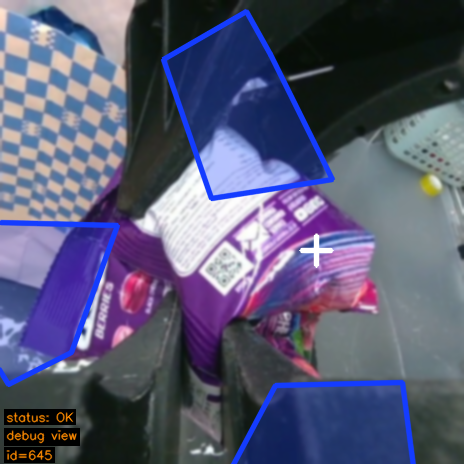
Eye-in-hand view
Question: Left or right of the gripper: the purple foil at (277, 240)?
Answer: right

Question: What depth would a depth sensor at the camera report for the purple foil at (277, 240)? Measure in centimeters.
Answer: around 12.0 cm

